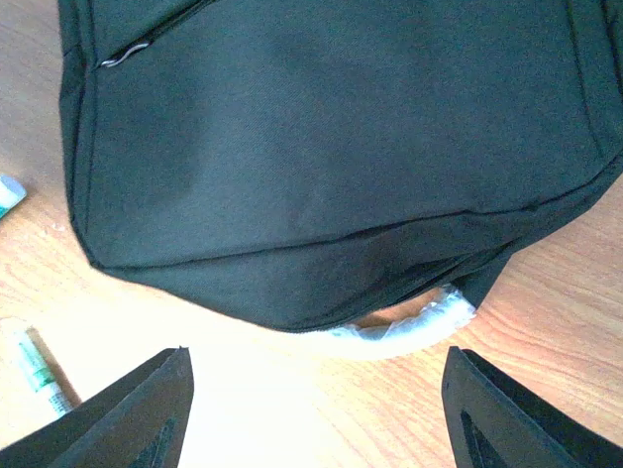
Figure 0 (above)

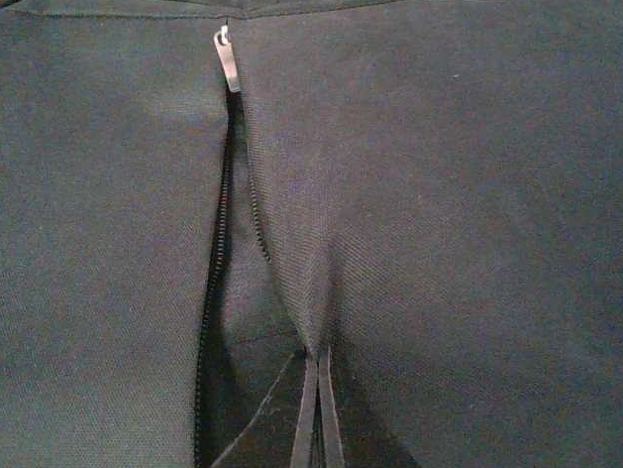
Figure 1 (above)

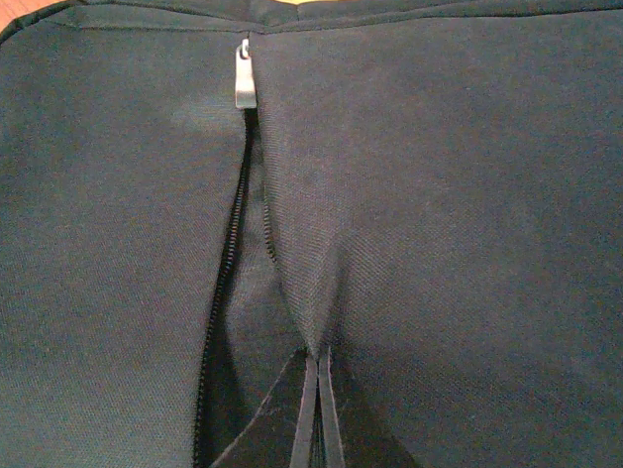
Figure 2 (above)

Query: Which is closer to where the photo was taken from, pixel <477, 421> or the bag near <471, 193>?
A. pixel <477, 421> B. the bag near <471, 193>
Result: A. pixel <477, 421>
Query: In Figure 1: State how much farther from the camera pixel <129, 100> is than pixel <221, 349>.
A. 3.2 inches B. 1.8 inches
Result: B. 1.8 inches
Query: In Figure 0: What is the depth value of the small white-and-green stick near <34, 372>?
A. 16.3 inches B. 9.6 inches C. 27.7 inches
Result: B. 9.6 inches
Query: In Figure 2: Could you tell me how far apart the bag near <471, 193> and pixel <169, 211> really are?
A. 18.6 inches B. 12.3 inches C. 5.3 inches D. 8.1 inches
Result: C. 5.3 inches
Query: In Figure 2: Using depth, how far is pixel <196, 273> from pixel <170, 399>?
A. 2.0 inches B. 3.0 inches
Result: A. 2.0 inches
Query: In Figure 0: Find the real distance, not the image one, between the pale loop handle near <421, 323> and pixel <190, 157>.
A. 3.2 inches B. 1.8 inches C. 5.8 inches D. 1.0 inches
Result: C. 5.8 inches
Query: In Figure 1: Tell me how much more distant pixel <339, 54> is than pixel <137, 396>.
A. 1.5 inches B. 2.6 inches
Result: B. 2.6 inches
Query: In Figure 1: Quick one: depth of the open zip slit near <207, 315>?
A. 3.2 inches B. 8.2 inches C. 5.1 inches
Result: C. 5.1 inches
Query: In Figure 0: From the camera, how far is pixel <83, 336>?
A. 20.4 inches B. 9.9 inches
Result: B. 9.9 inches
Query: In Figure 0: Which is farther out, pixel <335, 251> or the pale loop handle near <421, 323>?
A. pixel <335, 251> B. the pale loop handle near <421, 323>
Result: B. the pale loop handle near <421, 323>
